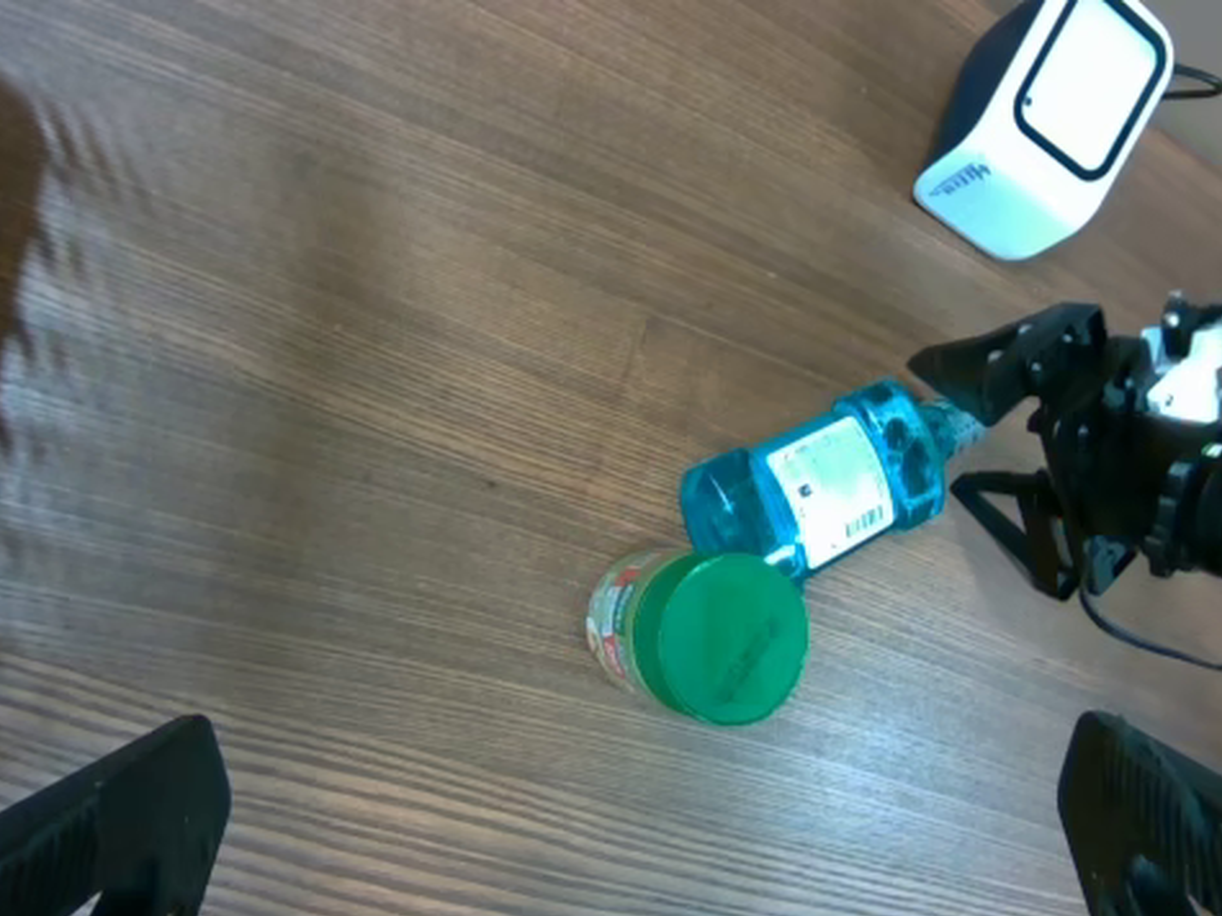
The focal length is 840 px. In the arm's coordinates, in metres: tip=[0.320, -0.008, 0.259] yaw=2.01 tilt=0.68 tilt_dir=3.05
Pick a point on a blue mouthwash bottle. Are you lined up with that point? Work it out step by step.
Blue mouthwash bottle: at (796, 497)
Where the gripper would land if lowered vertically: (393, 615)
Offset right in the image ≈ 0.174 m
Offset up in the image ≈ 0.054 m
Image right, in the arm's axes = (cos(yaw), sin(yaw)) = (cos(2.01), sin(2.01)) = (-0.425, 0.905)
Image up, in the arm's axes = (-sin(yaw), cos(yaw)) = (-0.905, -0.425)
Move = offset right × image right + offset up × image up = 0.174 × (-0.425, 0.905) + 0.054 × (-0.905, -0.425) = (-0.123, 0.135) m
Goal = tip + move = (0.320, -0.008) + (-0.123, 0.135) = (0.197, 0.127) m
Distance to move = √((-0.123)² + 0.135²) = 0.183 m
Lined up (within 0.02 m)? 0.183 ≥ 0.02, so no
